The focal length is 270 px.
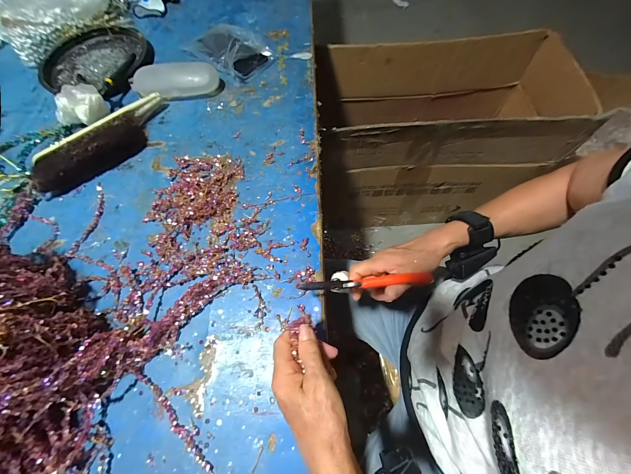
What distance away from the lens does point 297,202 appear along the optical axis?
1.366ft

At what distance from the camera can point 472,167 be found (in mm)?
823

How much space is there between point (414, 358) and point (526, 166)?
775 mm

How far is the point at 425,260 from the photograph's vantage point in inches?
13.17

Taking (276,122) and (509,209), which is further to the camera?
(276,122)

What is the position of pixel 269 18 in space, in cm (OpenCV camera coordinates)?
(-10.7, -50.5, 61.5)

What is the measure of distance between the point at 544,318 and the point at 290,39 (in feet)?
2.21

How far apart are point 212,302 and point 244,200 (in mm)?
161

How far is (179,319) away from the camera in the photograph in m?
0.34

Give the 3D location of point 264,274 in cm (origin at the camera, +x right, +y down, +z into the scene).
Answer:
(-7.1, 5.2, 37.2)

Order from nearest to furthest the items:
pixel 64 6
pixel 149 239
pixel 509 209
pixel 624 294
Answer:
pixel 624 294, pixel 509 209, pixel 149 239, pixel 64 6

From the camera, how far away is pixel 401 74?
85.6cm

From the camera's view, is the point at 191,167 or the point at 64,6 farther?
the point at 64,6

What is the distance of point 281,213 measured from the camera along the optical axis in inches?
16.12

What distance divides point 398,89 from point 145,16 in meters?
0.75

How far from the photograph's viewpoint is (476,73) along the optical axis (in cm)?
88.2

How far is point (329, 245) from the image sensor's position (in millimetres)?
1136

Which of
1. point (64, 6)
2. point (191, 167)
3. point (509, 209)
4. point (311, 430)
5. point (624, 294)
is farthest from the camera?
point (64, 6)

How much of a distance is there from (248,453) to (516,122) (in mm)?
857

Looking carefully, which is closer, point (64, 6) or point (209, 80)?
point (209, 80)

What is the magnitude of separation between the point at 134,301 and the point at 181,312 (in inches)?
3.04

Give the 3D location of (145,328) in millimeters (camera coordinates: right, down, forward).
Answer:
(-216, 116, 337)

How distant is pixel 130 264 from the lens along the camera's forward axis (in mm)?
387
